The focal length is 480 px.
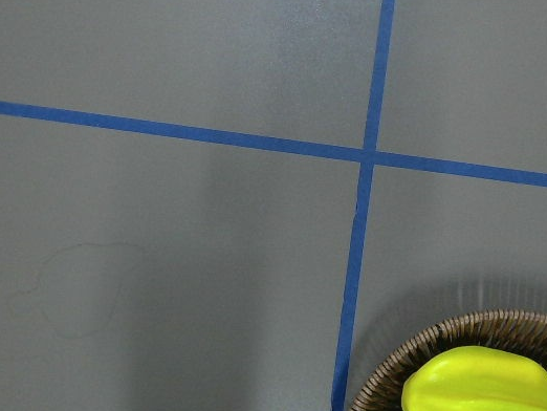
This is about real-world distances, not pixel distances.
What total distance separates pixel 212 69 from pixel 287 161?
9.3cm

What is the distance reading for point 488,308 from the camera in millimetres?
351

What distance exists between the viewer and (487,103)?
0.365 meters

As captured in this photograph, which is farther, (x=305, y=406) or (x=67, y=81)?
(x=67, y=81)

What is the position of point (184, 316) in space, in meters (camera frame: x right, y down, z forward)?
(-0.065, 0.081, 0.356)

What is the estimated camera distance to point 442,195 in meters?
0.360

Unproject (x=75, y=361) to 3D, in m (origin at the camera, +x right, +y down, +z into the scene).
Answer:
(-0.144, 0.113, 0.355)

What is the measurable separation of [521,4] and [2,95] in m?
0.408

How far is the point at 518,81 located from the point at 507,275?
0.148 meters

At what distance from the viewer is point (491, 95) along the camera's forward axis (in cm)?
36.5

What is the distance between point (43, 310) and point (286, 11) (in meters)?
0.292

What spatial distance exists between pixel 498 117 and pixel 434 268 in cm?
12.5

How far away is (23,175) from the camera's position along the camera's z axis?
369 mm

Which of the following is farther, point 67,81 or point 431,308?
point 67,81

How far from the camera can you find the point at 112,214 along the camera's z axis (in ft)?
1.197

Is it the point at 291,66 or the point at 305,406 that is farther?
the point at 291,66

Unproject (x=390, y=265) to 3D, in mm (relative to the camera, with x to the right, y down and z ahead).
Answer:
(86, 45, 356)

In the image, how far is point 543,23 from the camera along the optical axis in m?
0.369

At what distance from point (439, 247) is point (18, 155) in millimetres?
325

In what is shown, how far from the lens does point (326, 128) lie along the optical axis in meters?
0.367

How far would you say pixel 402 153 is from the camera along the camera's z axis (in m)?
0.363
